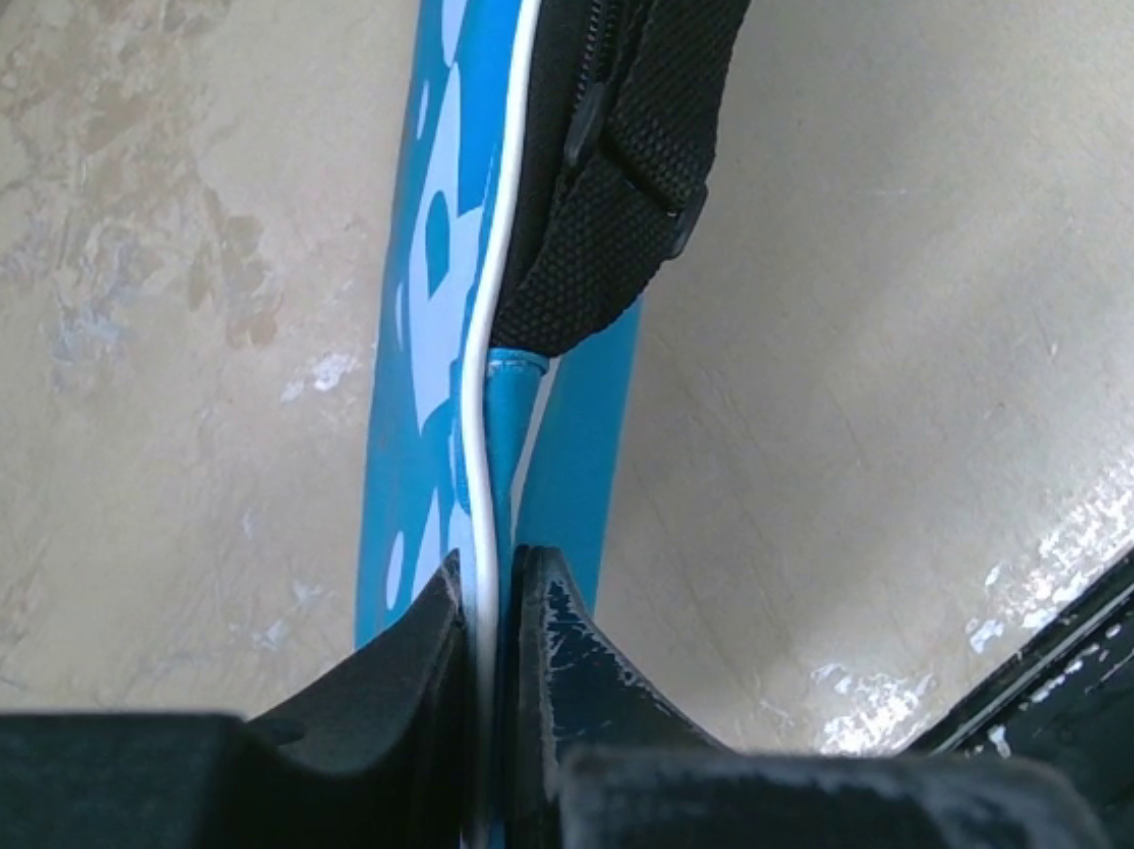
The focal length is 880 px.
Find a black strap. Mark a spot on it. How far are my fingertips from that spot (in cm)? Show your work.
Where the fingertips would meet: at (514, 567), depth ≈ 14.8 cm
Black strap: at (640, 137), depth ≈ 12.3 cm
Ahead = object depth − fingertip depth = 12.3 − 14.8 = -2.5 cm
Right of the fingertips ≈ 1.9 cm
Down from the fingertips ≈ -6.5 cm
Distance = √(ahead² + right² + down²) = √((-2.5)² + 1.9² + (-6.5)²) = 7.2 cm
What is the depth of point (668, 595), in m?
0.328
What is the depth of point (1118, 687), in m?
0.288
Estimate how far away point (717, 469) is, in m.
0.325
